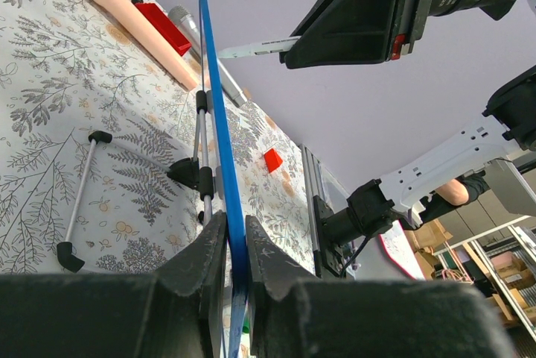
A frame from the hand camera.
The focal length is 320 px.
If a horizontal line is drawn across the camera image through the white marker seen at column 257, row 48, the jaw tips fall below it.
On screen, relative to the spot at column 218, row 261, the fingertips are higher.
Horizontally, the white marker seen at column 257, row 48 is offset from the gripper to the right.
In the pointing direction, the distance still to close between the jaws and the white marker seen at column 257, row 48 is 7 in.
